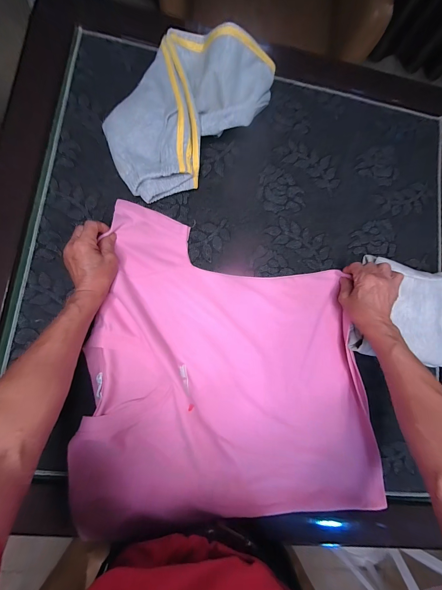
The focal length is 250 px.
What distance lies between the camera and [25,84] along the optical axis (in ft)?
1.34

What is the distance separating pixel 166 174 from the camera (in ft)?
1.32

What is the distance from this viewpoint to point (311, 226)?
47.0 centimetres

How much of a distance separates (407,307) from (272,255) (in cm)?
24.0

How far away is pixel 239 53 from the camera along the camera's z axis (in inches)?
15.05

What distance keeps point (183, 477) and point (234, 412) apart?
0.386 ft

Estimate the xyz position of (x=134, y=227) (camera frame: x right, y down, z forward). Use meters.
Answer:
(-0.142, -0.111, 0.418)

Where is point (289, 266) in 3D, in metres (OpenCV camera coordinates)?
(0.124, -0.052, 0.459)

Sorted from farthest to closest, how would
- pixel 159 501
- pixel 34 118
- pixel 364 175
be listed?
pixel 364 175, pixel 34 118, pixel 159 501

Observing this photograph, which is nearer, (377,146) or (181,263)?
(181,263)

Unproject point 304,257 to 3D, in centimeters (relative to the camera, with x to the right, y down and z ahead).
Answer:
(15.3, -6.8, 46.4)

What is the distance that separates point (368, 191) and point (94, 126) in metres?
0.51

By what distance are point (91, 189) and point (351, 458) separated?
625 millimetres

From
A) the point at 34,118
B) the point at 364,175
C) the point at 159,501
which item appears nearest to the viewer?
the point at 159,501

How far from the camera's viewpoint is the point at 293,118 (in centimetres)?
48.2

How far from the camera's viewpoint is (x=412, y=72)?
1.14 meters

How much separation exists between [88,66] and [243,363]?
0.56m

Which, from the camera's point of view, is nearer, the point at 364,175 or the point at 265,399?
the point at 265,399

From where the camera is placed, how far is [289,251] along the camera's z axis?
0.46 metres

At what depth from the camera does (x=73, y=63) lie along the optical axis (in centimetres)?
42.6

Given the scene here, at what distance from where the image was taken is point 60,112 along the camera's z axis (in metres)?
0.42

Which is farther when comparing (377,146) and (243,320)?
(377,146)

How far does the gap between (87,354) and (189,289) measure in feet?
0.60
